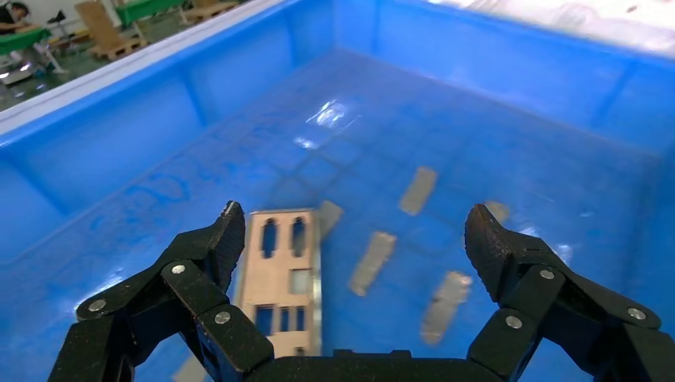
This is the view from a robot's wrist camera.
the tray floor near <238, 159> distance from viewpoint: 29 centimeters.
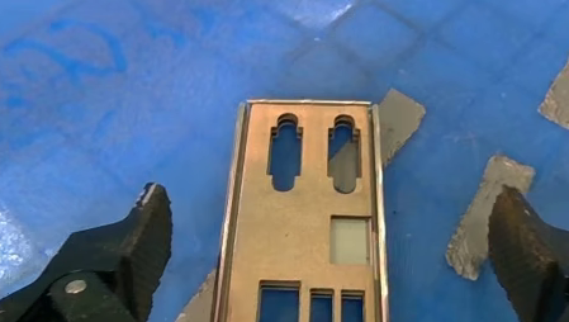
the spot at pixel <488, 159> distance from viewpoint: 18 centimeters.
